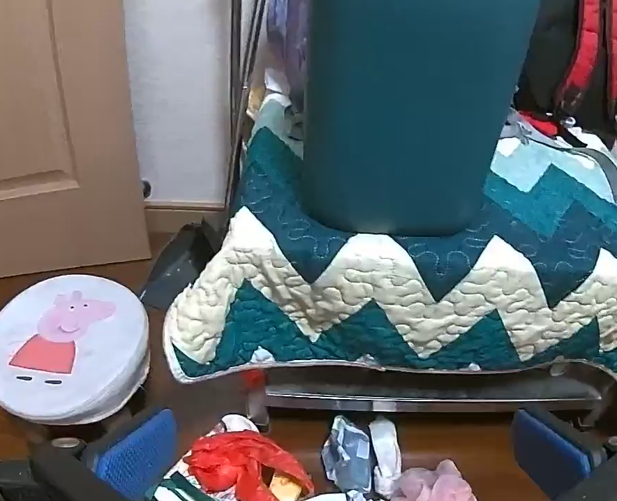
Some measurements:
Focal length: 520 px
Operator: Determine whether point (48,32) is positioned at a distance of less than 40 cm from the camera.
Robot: No.
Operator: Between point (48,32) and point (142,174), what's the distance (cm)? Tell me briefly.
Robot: Between point (48,32) and point (142,174), the distance is 39.9 cm.
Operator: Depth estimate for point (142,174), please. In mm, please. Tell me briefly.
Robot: From where the picture was taken, point (142,174) is about 1087 mm away.
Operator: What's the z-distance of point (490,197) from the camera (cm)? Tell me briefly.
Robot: From the viewpoint of this photo, point (490,197) is 64.4 cm away.
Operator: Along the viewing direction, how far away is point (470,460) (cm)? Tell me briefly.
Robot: The distance from the camera to point (470,460) is 76.2 cm.
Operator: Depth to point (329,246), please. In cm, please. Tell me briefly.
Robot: In camera coordinates, point (329,246) has a depth of 55.2 cm.
